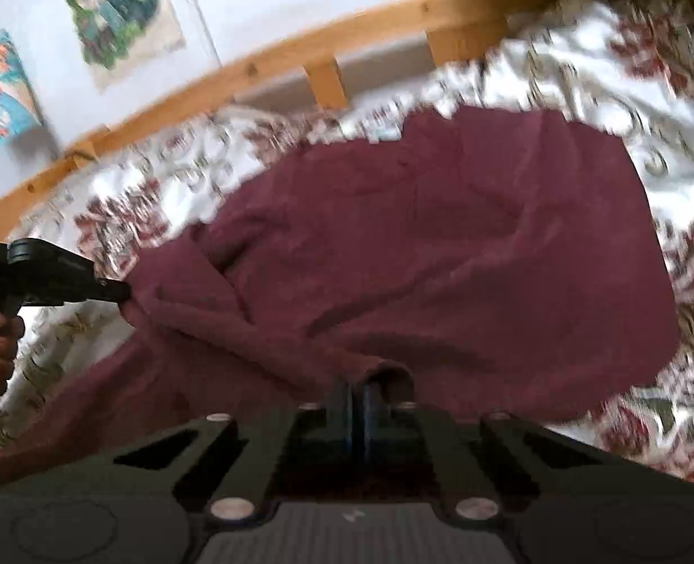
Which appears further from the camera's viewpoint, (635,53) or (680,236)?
(635,53)

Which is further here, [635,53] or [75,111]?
[75,111]

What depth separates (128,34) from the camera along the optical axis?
0.66m

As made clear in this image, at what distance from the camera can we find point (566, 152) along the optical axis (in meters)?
0.26

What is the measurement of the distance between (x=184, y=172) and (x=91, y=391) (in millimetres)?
396

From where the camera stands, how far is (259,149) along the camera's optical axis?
23.51 inches

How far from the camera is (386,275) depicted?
0.898 ft

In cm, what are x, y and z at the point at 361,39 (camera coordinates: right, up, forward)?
(1.9, 35.7, 54.3)

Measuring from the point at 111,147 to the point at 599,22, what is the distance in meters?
0.85

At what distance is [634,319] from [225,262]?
330mm

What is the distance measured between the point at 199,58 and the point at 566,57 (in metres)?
0.64

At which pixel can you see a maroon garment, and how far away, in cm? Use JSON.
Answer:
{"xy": [440, 257], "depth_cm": 25.8}

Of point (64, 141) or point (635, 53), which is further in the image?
point (64, 141)

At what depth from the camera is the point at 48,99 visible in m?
0.77

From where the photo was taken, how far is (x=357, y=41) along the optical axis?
54.7 cm

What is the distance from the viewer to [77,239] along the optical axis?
0.49 metres

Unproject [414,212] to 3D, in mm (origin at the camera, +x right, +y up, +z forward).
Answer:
(51, 53, 310)

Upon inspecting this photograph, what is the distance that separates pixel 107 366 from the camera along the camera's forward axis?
0.31 meters
